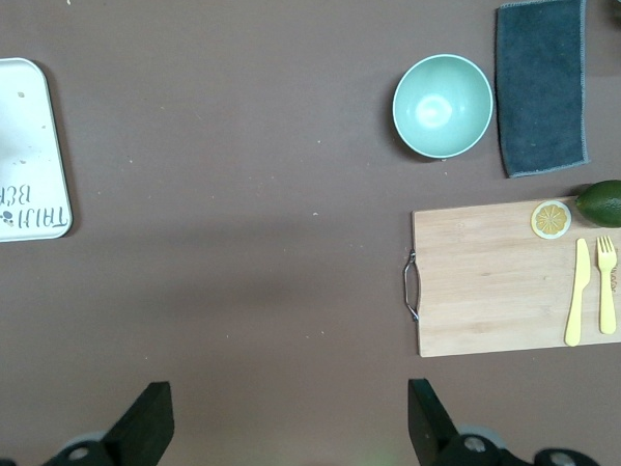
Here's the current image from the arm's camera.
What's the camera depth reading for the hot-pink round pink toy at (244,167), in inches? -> No hot-pink round pink toy visible.
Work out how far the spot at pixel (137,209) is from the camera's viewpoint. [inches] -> About 24.5 in.
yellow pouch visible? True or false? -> False.
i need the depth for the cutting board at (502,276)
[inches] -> About 24.1 in.
